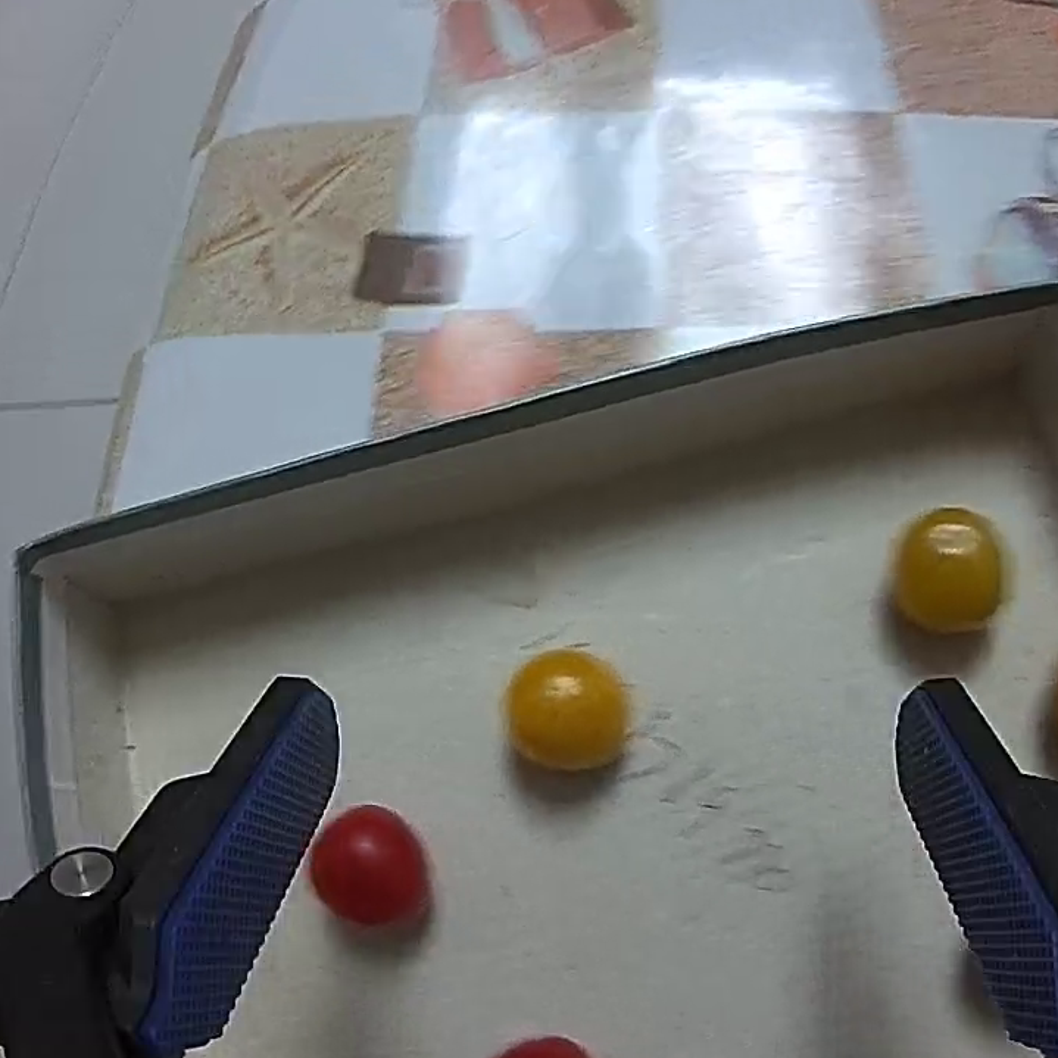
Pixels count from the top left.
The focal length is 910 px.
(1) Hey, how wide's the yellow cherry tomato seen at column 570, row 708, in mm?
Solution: ~21 mm
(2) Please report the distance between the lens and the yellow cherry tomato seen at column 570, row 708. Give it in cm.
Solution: ~14.4 cm
